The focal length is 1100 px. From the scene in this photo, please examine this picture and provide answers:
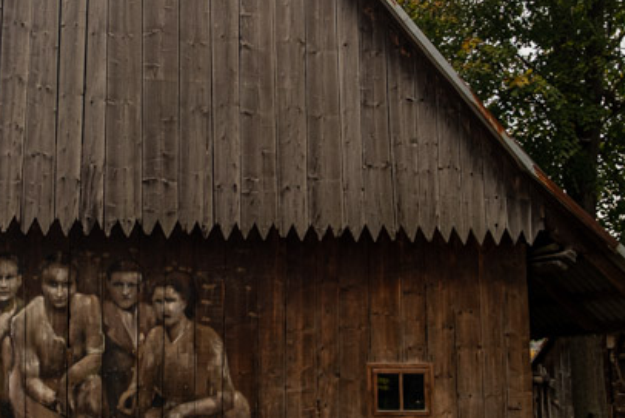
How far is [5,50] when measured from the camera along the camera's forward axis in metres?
10.4

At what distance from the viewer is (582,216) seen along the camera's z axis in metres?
11.4

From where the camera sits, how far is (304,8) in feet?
37.3

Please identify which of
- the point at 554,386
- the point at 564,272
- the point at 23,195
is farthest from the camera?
the point at 554,386

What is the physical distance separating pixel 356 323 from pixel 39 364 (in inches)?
128

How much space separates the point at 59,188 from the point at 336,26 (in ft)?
11.0

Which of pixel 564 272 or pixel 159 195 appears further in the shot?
pixel 564 272

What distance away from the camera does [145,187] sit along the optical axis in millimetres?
10477

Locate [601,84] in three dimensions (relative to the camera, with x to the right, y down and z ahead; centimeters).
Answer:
(442, -195, 1751)

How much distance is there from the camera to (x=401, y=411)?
455 inches

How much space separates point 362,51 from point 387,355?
10.3ft

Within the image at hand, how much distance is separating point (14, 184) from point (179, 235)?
1795mm

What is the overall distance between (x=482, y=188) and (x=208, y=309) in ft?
9.99

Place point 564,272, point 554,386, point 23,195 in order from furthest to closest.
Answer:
point 554,386 > point 564,272 > point 23,195

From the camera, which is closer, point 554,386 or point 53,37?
point 53,37

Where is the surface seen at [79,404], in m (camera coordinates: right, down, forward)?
(-2.27, 1.90, 10.61)

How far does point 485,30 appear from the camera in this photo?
17.7 metres

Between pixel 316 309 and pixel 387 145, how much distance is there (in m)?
1.82

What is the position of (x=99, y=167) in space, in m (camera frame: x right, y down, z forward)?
(-2.05, -0.40, 10.39)

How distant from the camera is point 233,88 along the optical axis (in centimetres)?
1100

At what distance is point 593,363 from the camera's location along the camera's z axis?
59.5 feet

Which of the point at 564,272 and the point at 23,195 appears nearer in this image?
the point at 23,195

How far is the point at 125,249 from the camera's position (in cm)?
1086
